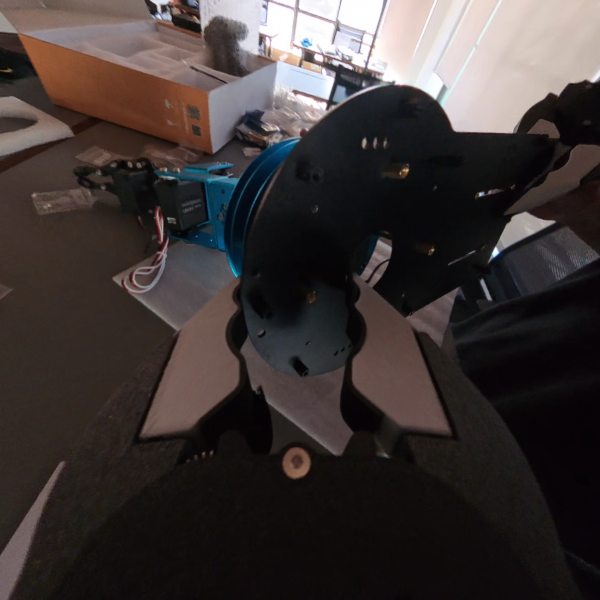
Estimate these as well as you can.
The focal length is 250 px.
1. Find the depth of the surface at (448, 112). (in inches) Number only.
138.2
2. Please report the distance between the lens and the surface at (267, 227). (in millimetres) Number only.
93
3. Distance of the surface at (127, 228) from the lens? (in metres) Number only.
0.294
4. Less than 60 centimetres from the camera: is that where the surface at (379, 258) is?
Yep
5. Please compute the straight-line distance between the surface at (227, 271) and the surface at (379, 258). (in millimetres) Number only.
205
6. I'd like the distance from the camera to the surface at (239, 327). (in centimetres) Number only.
10.1
